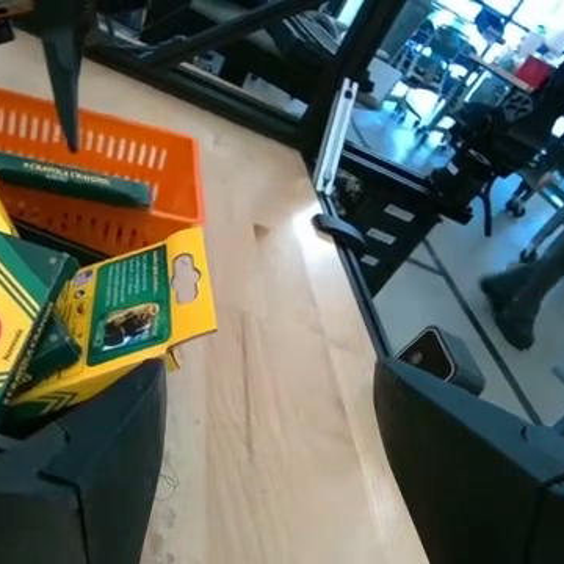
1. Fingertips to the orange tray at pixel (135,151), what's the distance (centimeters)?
28.7 centimeters
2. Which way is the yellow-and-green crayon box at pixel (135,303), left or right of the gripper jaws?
left
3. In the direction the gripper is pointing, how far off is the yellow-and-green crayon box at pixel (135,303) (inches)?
3.3 inches
